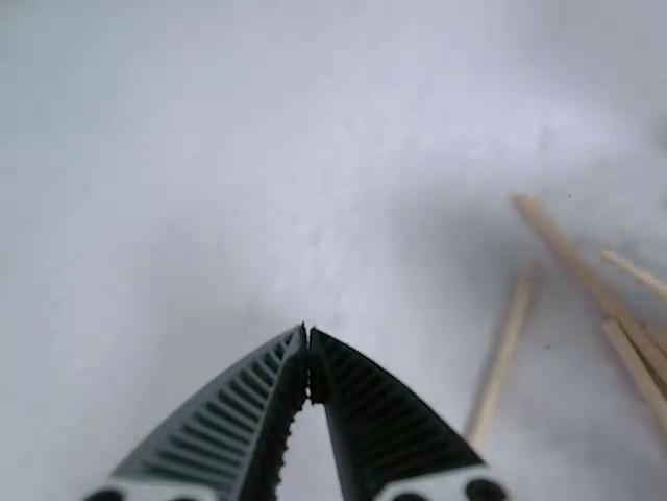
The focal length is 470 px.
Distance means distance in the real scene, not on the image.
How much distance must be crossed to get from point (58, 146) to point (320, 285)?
0.163m

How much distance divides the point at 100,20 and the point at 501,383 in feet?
0.957

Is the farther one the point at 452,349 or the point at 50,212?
the point at 50,212

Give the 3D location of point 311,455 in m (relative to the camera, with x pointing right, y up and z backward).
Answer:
(-0.004, -0.073, -0.165)

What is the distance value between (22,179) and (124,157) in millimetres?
57

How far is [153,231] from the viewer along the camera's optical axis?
21.4cm

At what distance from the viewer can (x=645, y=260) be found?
17.1 cm

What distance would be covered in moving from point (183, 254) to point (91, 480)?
0.092 metres

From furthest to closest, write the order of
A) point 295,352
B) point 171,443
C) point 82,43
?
1. point 82,43
2. point 295,352
3. point 171,443

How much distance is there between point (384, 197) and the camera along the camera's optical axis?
201mm

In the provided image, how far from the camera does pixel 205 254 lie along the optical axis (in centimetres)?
20.4

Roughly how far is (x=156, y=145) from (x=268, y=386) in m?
0.169

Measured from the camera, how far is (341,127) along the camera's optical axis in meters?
0.219

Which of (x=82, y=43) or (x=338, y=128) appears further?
(x=82, y=43)

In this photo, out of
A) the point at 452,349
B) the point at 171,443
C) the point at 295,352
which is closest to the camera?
the point at 171,443

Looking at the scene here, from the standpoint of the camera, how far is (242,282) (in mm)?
195

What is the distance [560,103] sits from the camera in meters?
0.203

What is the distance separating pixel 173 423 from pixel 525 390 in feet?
0.391

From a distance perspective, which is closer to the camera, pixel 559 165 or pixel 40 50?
pixel 559 165

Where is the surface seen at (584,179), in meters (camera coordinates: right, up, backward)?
(0.103, 0.026, -0.187)

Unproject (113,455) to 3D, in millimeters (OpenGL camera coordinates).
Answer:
(-78, -78, -177)

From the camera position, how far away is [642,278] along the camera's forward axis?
167mm

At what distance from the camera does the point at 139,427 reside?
0.588ft
